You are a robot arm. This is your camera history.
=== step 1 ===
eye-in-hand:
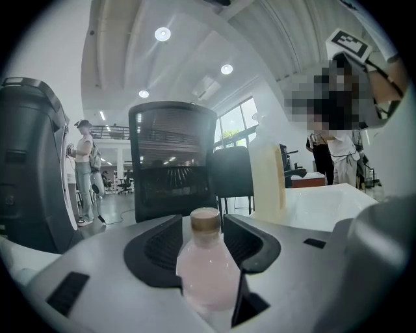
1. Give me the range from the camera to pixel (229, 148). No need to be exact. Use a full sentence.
The camera is separated from pixel (229, 148) by 0.8 m.
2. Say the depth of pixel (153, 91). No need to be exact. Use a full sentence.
The camera is separated from pixel (153, 91) by 4.2 m.
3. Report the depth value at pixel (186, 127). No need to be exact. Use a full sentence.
The camera depth at pixel (186, 127) is 0.5 m.
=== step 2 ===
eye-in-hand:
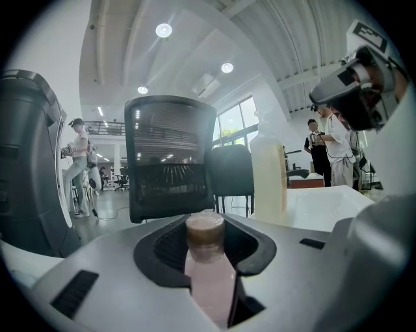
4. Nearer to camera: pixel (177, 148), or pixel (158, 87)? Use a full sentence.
Of pixel (158, 87) and pixel (177, 148), the one nearer the lens is pixel (177, 148).
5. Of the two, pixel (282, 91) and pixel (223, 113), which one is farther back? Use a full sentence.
Out of pixel (282, 91) and pixel (223, 113), the one further from the camera is pixel (223, 113).
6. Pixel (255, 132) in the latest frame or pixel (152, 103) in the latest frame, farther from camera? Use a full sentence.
Between pixel (255, 132) in the latest frame and pixel (152, 103) in the latest frame, the one lying at greater depth is pixel (255, 132) in the latest frame.
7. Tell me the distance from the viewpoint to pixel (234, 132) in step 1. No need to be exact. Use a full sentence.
Measured from the camera, pixel (234, 132) in step 1 is 5.4 m away.
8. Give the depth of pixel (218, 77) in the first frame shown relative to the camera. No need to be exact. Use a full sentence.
Pixel (218, 77) in the first frame shown lies at roughly 3.8 m from the camera.
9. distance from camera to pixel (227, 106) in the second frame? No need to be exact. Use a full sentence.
From where the picture was taken, pixel (227, 106) in the second frame is about 5.2 m away.
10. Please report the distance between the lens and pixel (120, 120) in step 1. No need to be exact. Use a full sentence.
Pixel (120, 120) in step 1 sits 3.9 m from the camera.
